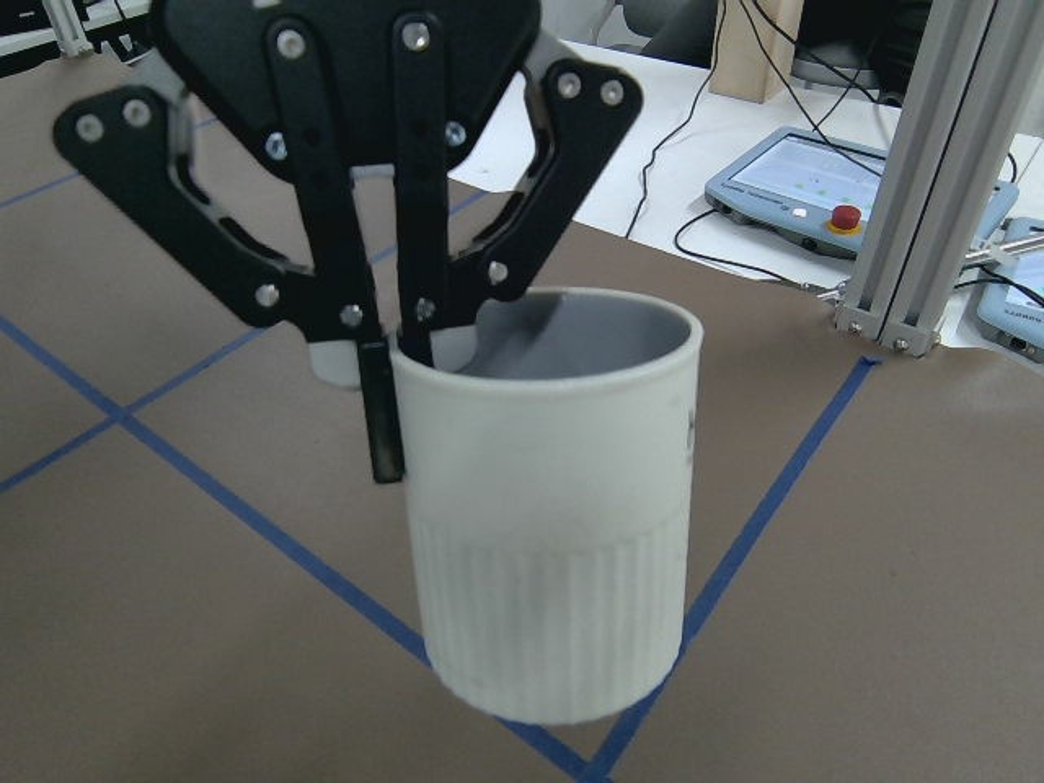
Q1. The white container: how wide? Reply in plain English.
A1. About 77 mm.

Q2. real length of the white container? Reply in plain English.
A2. Looks like 129 mm.

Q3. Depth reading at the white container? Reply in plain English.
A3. The depth is 181 mm.

